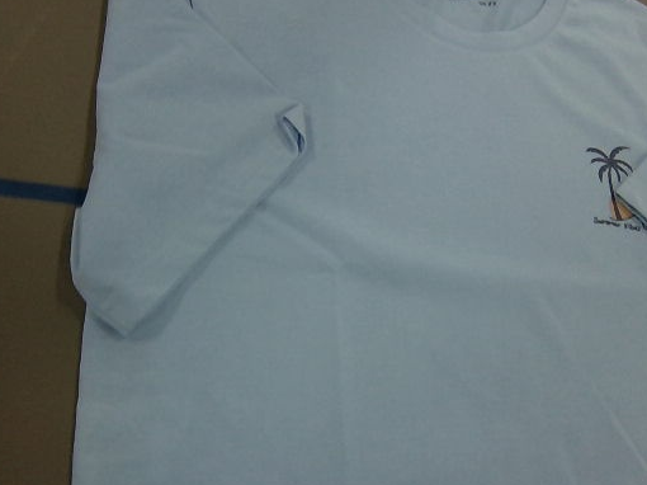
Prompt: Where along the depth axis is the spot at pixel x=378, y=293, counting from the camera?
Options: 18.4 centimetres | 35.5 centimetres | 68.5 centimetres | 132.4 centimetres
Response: 35.5 centimetres

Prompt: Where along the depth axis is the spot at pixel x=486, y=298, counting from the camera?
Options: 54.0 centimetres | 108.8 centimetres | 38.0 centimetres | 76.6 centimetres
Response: 38.0 centimetres

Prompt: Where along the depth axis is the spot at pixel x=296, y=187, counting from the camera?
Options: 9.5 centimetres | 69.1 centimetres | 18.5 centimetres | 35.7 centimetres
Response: 35.7 centimetres

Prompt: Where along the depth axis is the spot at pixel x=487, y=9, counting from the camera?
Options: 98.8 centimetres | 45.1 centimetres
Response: 45.1 centimetres

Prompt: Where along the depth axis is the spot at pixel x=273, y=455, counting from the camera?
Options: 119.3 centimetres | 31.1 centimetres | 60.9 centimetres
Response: 31.1 centimetres

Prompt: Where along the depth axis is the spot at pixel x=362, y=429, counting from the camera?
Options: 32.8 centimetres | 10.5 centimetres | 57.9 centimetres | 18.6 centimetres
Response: 32.8 centimetres

